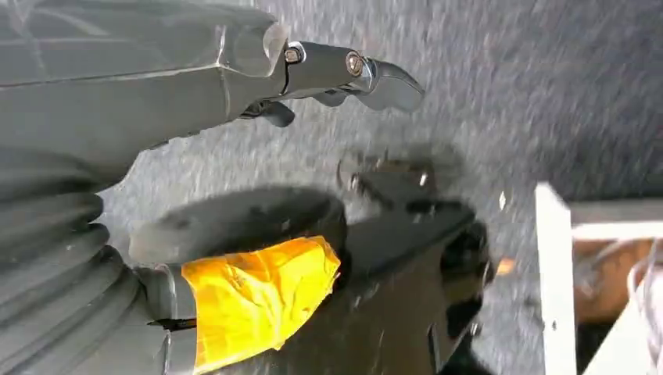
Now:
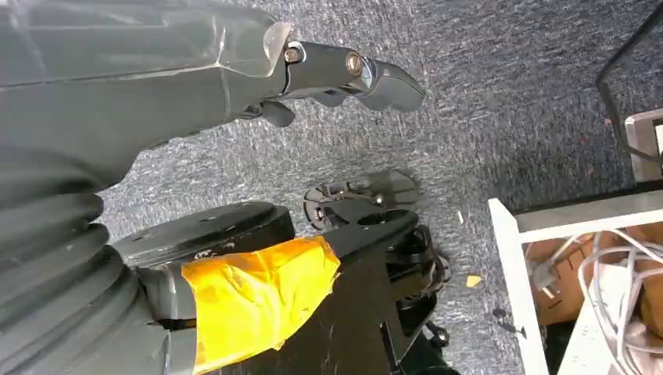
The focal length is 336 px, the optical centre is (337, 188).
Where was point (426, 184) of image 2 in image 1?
[471, 161]
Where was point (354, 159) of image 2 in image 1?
[394, 128]
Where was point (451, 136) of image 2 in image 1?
[506, 112]
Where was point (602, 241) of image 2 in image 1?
[659, 247]
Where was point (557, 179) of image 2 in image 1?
[619, 171]
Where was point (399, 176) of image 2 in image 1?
[443, 149]
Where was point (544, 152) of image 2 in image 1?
[610, 141]
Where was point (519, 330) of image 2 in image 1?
[550, 324]
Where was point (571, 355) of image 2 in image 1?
[603, 356]
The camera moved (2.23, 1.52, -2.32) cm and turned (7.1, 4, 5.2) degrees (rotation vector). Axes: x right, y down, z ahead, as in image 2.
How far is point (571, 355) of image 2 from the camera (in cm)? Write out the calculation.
Match in image 1: (603, 356)
Lens distortion: small
With the camera's turn undone = (603, 356) rotated by (-7.1, -4, -5.2) degrees = (599, 376)
Disparity in x = 599 - 571 = 28 px
Pixels from centre = 599 - 337 = 262 px
Depth = (focal length · move right - pixels from centre · move ahead) / disparity = (336 · 2.23 - 262 · (-2.32)) / 28 = (749.28 - (-607.84)) / 28 = 1357.12 / 28 = 48.5 cm
